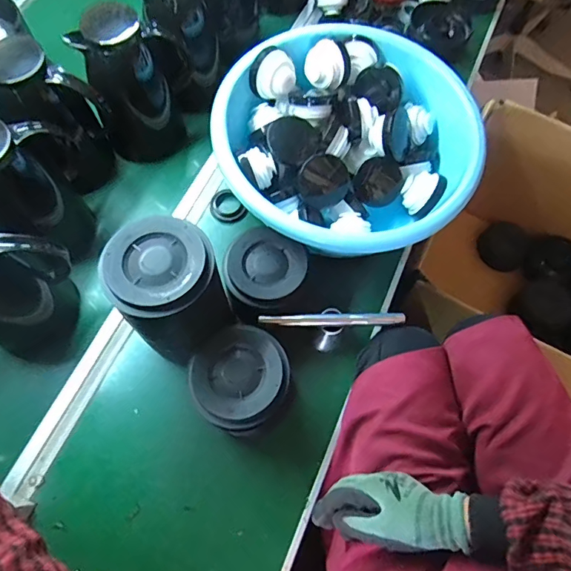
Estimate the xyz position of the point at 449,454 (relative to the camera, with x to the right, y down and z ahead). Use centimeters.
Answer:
(19.3, 20.0, 52.5)

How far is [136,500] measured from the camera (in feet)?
1.87

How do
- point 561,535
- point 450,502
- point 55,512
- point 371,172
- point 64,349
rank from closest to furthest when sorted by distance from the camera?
point 561,535
point 450,502
point 55,512
point 64,349
point 371,172

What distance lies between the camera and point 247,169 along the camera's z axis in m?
0.62

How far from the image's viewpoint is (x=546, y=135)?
0.89m

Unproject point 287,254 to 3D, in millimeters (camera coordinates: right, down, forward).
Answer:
(3, -43, 617)

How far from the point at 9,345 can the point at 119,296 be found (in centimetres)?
27.4

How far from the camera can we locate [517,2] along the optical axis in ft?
5.30

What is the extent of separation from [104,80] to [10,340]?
0.38 metres

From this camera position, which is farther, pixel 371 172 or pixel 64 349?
pixel 371 172

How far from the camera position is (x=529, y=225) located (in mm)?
1141

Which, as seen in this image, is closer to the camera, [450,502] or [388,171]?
[450,502]

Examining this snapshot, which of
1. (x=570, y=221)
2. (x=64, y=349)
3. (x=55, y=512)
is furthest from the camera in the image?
(x=570, y=221)

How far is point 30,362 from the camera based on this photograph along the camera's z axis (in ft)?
2.07

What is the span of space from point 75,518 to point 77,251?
14.20 inches

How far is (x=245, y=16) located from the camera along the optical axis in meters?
0.73

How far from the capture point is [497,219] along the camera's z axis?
3.875 ft

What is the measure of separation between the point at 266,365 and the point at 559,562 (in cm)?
33.1

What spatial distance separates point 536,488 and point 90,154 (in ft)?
2.34

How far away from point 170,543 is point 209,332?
270 mm

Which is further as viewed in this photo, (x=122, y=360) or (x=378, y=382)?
(x=122, y=360)

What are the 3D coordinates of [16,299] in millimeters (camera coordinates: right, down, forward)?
(-340, 17, 562)

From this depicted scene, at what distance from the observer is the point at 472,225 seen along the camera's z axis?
48.95 inches
